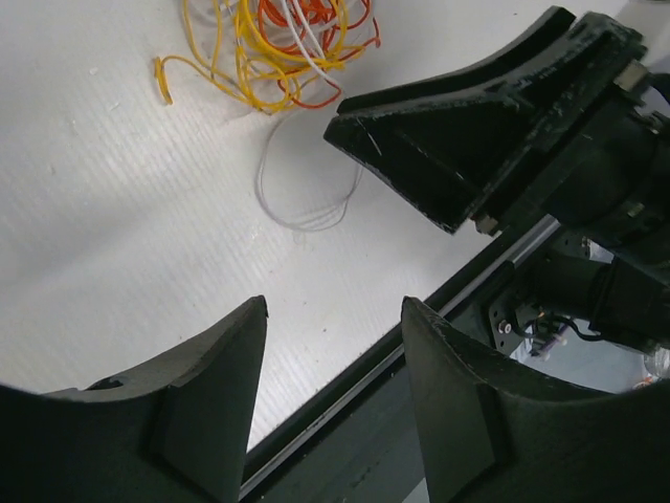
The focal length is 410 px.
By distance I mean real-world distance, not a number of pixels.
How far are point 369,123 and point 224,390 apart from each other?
14.0 centimetres

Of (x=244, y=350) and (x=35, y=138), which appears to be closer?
(x=244, y=350)

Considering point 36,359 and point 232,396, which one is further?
point 36,359

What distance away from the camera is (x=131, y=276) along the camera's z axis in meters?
0.216

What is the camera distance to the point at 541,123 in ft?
0.530

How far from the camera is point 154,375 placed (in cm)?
7.9

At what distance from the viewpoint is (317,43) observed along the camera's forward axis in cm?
24.2

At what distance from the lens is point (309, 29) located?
0.241 m

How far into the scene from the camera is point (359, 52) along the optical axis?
0.888 feet

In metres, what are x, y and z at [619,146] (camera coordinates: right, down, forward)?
(0.119, -0.047, 0.172)

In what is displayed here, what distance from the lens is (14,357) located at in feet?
0.631

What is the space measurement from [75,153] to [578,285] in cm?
42.2

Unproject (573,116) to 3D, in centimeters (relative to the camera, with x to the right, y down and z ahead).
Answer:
(9.1, -5.4, 15.6)

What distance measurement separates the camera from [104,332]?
21.3 cm

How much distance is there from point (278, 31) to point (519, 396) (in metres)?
0.241

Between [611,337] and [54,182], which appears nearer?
[54,182]

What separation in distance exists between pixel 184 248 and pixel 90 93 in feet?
0.286

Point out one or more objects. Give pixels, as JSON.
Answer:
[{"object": "cables", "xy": [277, 52]}]
